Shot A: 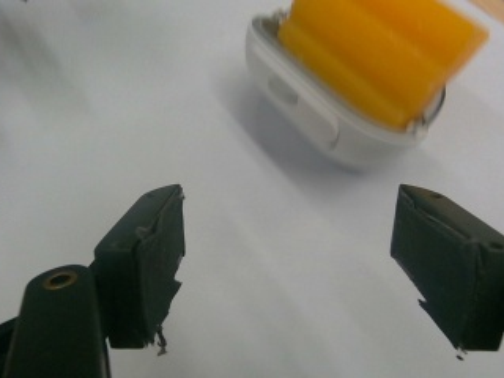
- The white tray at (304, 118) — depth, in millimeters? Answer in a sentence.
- From the lens, the white tray at (304, 118) is about 193 millimeters away.
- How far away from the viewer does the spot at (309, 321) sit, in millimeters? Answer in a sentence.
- The camera is separated from the spot at (309, 321) by 186 millimeters.
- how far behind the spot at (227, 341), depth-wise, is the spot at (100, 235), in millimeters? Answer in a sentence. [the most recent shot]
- The depth of the spot at (100, 235) minus the depth of the spot at (227, 341) comes out to 30 millimeters.
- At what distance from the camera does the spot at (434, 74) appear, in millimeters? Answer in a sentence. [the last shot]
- In camera coordinates, the spot at (434, 74) has a depth of 172 millimeters.
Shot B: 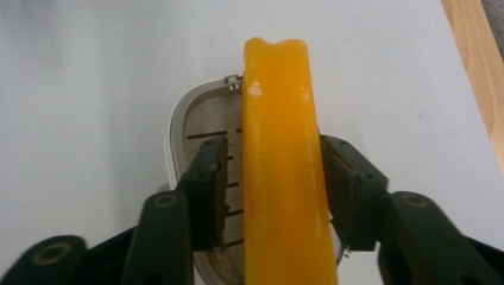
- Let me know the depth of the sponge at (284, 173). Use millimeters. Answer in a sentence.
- The sponge at (284, 173) lies at roughly 87 millimeters from the camera.
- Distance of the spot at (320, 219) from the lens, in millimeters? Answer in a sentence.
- In camera coordinates, the spot at (320, 219) has a depth of 83 millimeters.
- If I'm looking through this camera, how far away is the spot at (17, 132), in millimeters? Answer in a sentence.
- Looking through the camera, the spot at (17, 132) is about 188 millimeters away.
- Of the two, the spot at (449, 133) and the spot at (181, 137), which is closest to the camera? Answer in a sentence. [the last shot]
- In the comparison between the spot at (449, 133) and the spot at (181, 137), the closer to the camera is the spot at (181, 137).
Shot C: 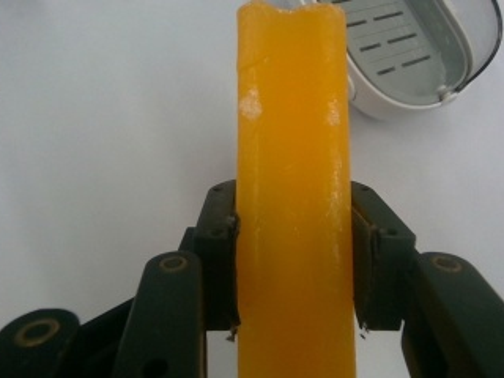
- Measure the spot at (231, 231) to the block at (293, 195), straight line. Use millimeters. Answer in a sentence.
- From the spot at (231, 231) to the block at (293, 195) it is 17 millimeters.
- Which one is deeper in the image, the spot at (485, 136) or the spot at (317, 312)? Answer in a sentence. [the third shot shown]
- Of the pair the spot at (317, 312) and the spot at (485, 136), the one farther out is the spot at (485, 136).
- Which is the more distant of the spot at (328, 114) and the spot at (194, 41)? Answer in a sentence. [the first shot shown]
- As for the spot at (328, 114) and the spot at (194, 41), the farther away is the spot at (194, 41).
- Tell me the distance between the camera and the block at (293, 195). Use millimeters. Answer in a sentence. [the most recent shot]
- The estimated depth of the block at (293, 195) from the camera is 83 millimeters.
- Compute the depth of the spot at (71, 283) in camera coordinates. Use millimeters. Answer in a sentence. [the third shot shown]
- The estimated depth of the spot at (71, 283) from the camera is 201 millimeters.
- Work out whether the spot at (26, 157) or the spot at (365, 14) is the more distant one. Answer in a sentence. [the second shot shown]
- Between the spot at (365, 14) and the spot at (26, 157), the one that lies farther from the camera is the spot at (365, 14).
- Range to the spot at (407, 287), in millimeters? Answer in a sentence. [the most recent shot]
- The camera sees the spot at (407, 287) at a depth of 72 millimeters.
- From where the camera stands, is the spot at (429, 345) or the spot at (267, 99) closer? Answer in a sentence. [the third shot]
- When the spot at (429, 345) and the spot at (267, 99) are compared by distance to the camera, the closer is the spot at (429, 345).
